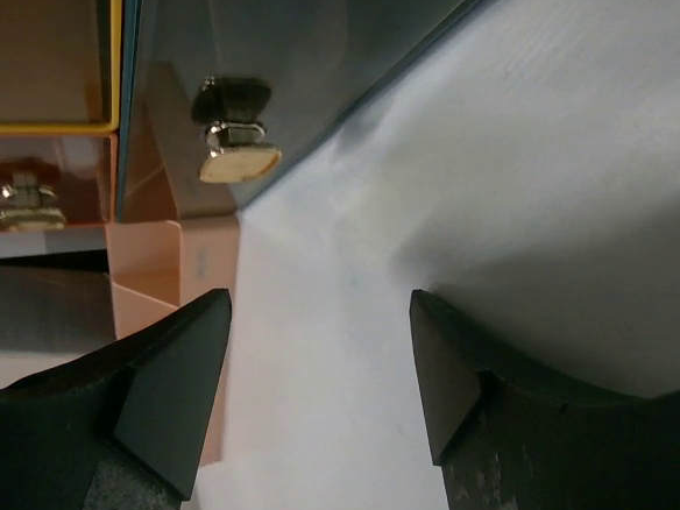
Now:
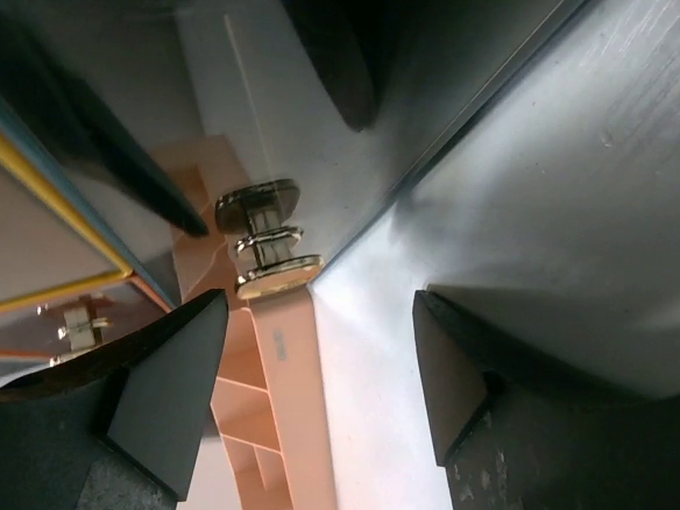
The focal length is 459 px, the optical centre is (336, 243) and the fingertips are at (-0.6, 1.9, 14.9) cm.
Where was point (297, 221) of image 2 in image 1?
[263, 120]
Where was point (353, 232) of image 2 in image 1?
[303, 149]
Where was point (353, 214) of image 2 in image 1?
[311, 127]
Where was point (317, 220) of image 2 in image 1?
[280, 125]
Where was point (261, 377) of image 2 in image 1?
[174, 294]
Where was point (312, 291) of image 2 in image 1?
[241, 218]
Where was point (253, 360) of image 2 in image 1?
[172, 274]
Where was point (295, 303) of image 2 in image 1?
[223, 227]
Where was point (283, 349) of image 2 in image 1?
[203, 269]
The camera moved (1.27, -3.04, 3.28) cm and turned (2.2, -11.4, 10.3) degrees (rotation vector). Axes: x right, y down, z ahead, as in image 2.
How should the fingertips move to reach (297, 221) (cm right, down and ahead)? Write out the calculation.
Same point in image 1: (263, 120)
Lens distortion: small
Without the rotation = (263, 120) rotated by (-2.2, 11.4, -10.3) degrees = (336, 147)
Disparity in y = 147 - 221 = -74 px
Pixels from centre = 147 - 243 = -96 px
Depth = (focal length * move down - pixels from centre * move ahead) / disparity = (459 * (-3.04) - (-96) * 3.28) / (-74) = (-1395.36 - (-314.88)) / (-74) = -1080.48 / (-74) = 14.6 cm
Right of the camera = (x - centre x) * depth / focal length = (297 - 336) * 14.6 / 459 = -1.2 cm
Down from the camera = (y - centre y) * depth / focal length = (221 - 243) * 14.6 / 459 = -0.7 cm
From the fingertips = (right, down, depth) - fingertips = (-1.2, -0.7, 14.6) - (-0.6, 1.9, 14.9) = (-0.6, -2.6, -0.3) cm
Between the fingers? no
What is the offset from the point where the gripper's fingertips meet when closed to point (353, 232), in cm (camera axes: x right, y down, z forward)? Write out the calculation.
Same point in image 1: (303, 149)
Lens distortion: small
Without the rotation = (303, 149) rotated by (-2.2, 11.4, -10.3) degrees = (379, 166)
Disparity in y = 166 - 232 = -66 px
Pixels from centre = 166 - 243 = -77 px
Depth = (focal length * move down - pixels from centre * move ahead) / disparity = (459 * (-3.04) - (-77) * 3.28) / (-66) = (-1395.36 - (-252.56)) / (-66) = -1142.8 / (-66) = 17.3 cm
Right of the camera = (x - centre x) * depth / focal length = (353 - 336) * 17.3 / 459 = 0.6 cm
Down from the camera = (y - centre y) * depth / focal length = (232 - 243) * 17.3 / 459 = -0.4 cm
From the fingertips = (right, down, depth) - fingertips = (0.6, -0.4, 17.3) - (-0.6, 1.9, 14.9) = (1.2, -2.3, 2.4) cm
Between the fingers? no
